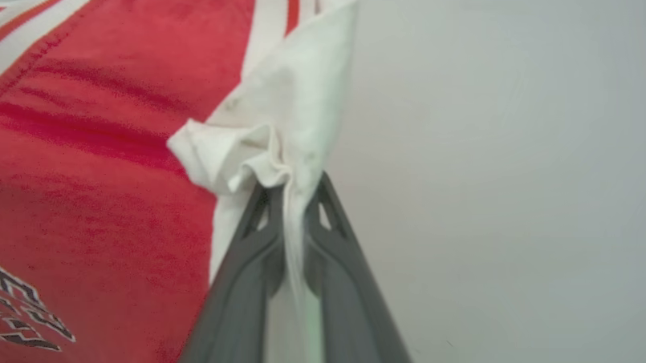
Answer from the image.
Not the pixel distance, the real one: how far is the garment at 18,136 from pixel 141,116? Tell me briefly.
Looks like 1.7 in.
Determine the distance from pixel 412,86 to pixel 573,167. Tell me briefly.
Just about 5.8 in.
Can you tell how far pixel 598,145 is from the camera? Tell me briefly.
It's roughly 12.5 in from the lens.
From where this photo was taken, how far away is the garment at 18,136? Tell me briefly.
About 4.7 in.
Which sits in front relative to the camera, pixel 187,40 or pixel 573,167? Tell me briefly.
pixel 187,40
Between pixel 412,86 and pixel 141,116, which is at greater depth? Tell me briefly.
Pixel 412,86 is farther.
